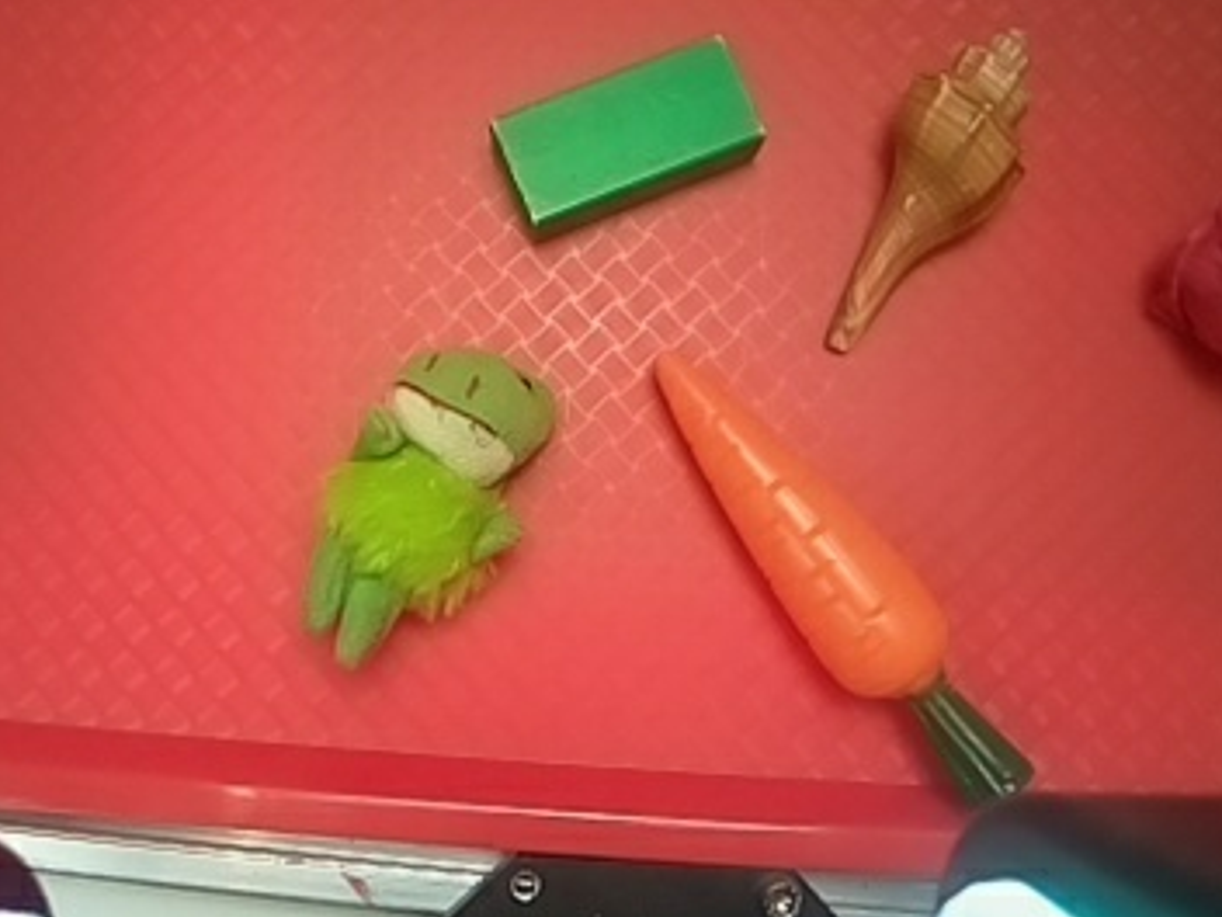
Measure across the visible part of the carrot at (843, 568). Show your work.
Actual span ≈ 2.6 cm
Opposite edges: (789, 610), (884, 539)
Span in pixels = √((884 - 789)² + (610 - 539)²) = 119 px
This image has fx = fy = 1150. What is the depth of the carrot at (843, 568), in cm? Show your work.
Distance = focal length × actual span / span in pixels = 1150 × 2.6 / 119 = 25.1 cm
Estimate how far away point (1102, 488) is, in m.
0.274
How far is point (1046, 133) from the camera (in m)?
0.285
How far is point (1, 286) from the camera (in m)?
0.290
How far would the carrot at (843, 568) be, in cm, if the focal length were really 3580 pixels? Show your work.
Distance = focal length × actual span / span in pixels = 3580 × 2.6 / 119 = 78.2 cm
